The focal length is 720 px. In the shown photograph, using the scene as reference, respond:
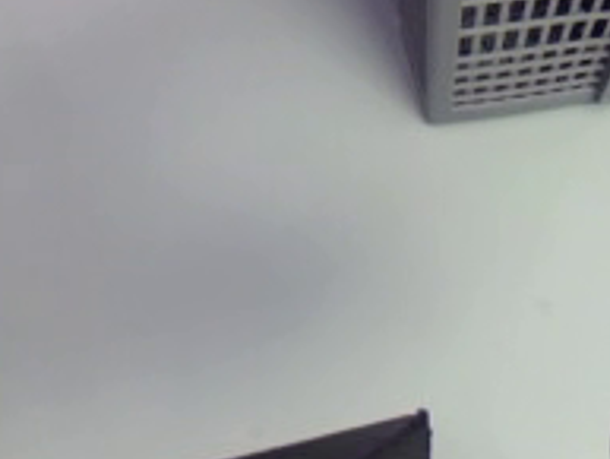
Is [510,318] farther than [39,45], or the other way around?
[39,45]

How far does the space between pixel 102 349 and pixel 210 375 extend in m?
0.043

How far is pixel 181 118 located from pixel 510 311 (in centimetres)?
14.5

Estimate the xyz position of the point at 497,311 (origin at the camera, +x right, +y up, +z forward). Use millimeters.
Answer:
(64, -28, 235)

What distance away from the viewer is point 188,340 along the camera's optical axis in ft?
0.823

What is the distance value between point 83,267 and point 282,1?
0.132m

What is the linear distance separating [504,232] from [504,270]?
0.014 meters

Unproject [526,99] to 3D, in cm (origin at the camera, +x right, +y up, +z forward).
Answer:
(7.6, 4.6, 24.1)

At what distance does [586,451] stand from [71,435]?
181 millimetres

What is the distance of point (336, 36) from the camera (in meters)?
0.280

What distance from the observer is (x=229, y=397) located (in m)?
0.242

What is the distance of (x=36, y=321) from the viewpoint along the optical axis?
0.263 m

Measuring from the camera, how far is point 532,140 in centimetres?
25.3

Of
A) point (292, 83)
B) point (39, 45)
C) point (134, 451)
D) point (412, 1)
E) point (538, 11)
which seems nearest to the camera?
point (538, 11)

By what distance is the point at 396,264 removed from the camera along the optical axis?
24.6cm

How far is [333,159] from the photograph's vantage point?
0.263 metres

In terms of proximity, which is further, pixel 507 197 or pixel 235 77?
pixel 235 77

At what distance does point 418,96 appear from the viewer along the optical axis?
0.871 feet

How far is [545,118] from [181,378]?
0.162 meters

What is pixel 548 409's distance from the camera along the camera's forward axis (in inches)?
8.72

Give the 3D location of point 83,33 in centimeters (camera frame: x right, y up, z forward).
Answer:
(-10.3, 8.4, 30.4)

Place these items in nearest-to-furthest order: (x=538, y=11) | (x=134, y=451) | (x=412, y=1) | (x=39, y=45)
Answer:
(x=538, y=11)
(x=412, y=1)
(x=134, y=451)
(x=39, y=45)

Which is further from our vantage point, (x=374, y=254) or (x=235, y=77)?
(x=235, y=77)
